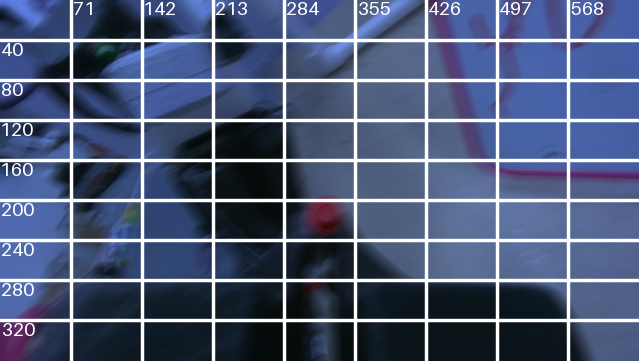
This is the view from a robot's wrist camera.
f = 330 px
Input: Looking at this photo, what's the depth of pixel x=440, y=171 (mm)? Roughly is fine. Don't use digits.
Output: Three hundred sixteen millimetres
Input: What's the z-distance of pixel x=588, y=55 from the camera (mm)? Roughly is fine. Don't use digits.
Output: One hundred seventy-seven millimetres
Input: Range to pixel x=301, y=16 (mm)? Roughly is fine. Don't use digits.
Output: Six hundred forty-six millimetres
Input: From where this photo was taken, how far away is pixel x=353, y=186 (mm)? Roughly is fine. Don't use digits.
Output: Three hundred eighty millimetres
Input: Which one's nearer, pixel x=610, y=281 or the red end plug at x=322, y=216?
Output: The red end plug at x=322, y=216
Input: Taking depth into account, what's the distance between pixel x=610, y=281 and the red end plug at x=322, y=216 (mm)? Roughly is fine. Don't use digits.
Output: Two hundred fifteen millimetres
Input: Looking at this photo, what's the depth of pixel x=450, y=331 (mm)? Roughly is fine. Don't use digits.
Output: Thirty-one millimetres
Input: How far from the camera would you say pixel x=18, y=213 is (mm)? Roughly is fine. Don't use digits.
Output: Two thousand three hundred ninety millimetres
